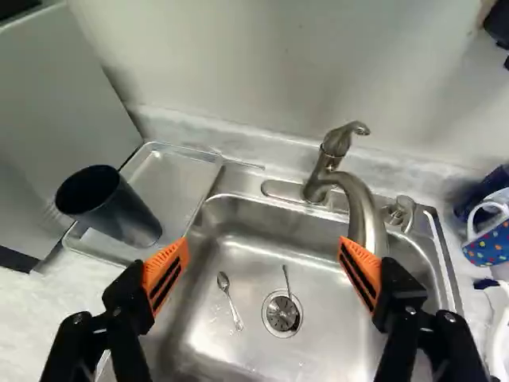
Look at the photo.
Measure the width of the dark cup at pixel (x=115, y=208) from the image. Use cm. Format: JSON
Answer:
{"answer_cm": 9.0}
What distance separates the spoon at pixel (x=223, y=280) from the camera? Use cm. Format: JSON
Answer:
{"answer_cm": 55.6}
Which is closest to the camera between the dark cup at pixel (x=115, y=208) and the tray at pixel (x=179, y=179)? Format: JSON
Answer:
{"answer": "dark cup"}
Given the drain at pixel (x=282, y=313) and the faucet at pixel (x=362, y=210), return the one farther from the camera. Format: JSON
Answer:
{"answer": "drain"}
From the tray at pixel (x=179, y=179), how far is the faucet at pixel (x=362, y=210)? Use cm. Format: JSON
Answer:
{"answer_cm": 43.7}
